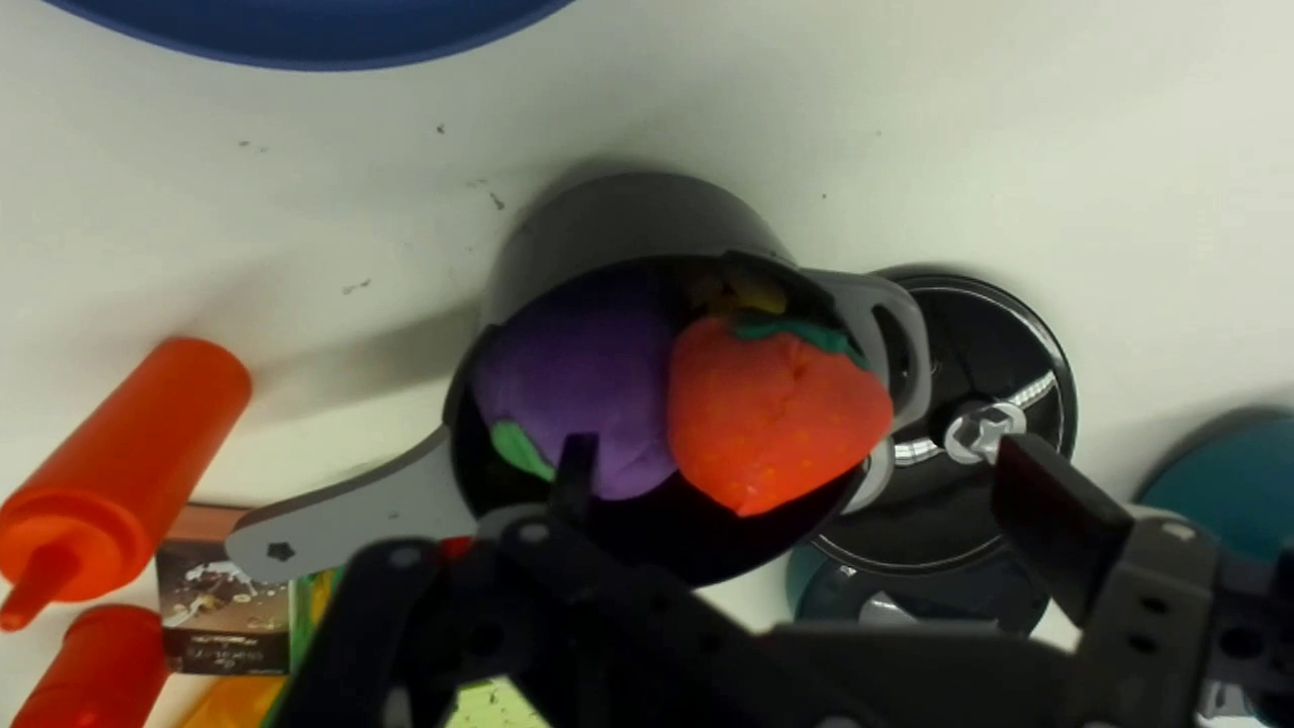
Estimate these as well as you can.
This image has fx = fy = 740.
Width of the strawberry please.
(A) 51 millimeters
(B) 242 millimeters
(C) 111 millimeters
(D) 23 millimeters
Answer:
(A) 51 millimeters
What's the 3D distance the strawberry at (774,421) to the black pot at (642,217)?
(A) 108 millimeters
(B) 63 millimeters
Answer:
(B) 63 millimeters
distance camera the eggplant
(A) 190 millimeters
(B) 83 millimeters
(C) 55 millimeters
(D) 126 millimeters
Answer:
(A) 190 millimeters
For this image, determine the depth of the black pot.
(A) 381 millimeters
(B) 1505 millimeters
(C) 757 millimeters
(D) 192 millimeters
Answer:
(D) 192 millimeters
